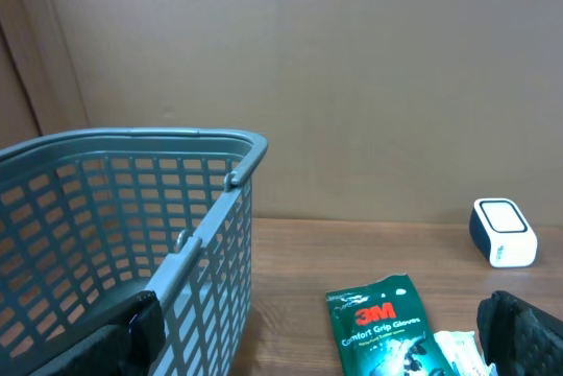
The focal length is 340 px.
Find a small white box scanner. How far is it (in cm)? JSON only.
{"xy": [499, 229], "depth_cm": 63.1}
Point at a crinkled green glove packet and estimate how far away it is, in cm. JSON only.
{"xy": [386, 344], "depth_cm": 44.0}
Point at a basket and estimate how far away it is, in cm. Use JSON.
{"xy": [106, 193], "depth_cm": 50.3}
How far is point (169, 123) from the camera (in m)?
0.73
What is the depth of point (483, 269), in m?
0.62
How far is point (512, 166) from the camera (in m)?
0.71
